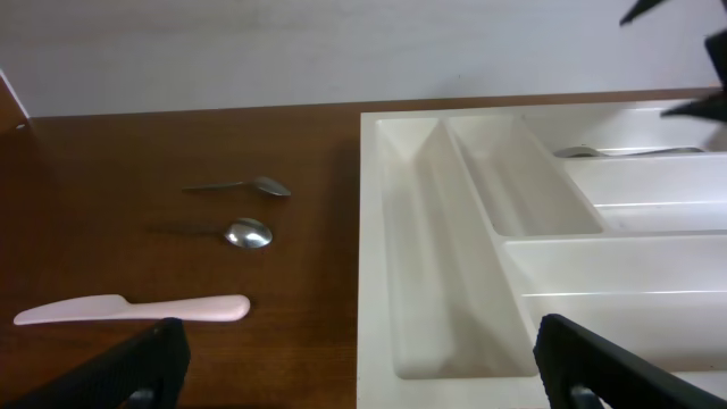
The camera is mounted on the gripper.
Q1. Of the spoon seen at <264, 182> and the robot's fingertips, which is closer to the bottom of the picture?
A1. the robot's fingertips

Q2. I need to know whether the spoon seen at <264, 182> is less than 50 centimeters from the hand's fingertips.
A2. yes

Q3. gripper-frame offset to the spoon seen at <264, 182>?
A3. 10.8 centimeters left, 8.0 centimeters down, 29.6 centimeters forward

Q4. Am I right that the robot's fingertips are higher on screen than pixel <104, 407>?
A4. yes

